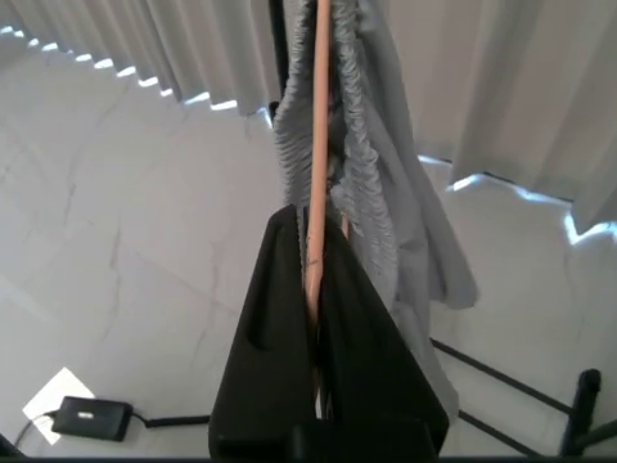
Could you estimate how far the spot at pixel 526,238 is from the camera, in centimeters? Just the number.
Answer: 142.8
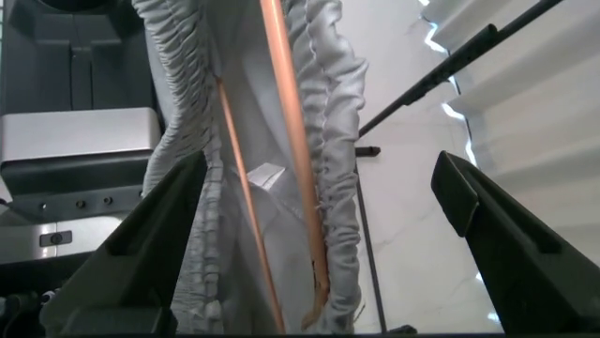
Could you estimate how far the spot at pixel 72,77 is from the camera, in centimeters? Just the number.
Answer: 34.0
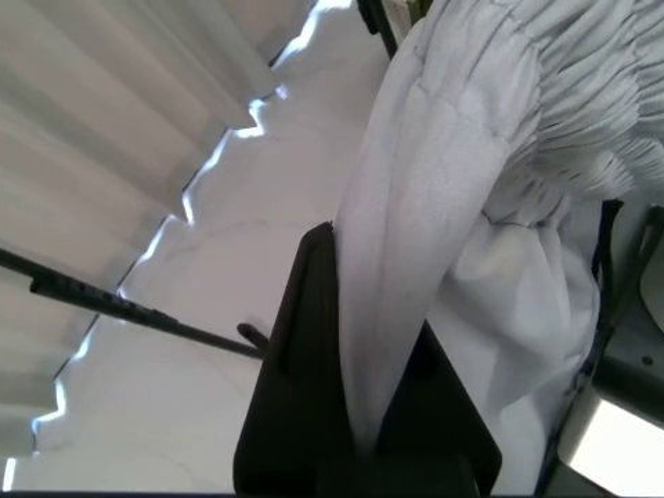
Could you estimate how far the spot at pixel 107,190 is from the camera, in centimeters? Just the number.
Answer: 141.1
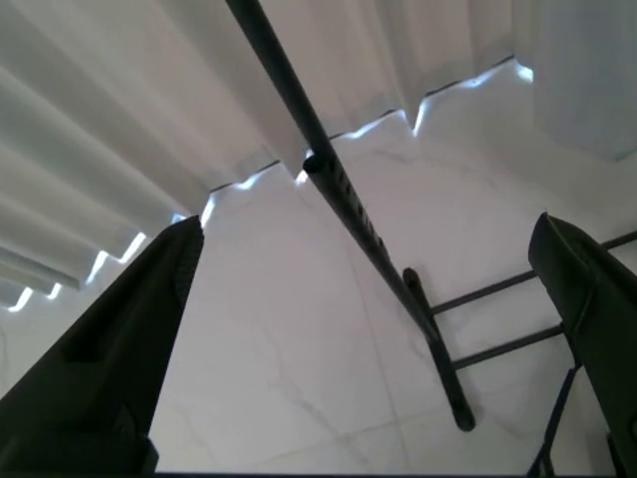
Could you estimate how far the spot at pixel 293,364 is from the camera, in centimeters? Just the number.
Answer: 117.9
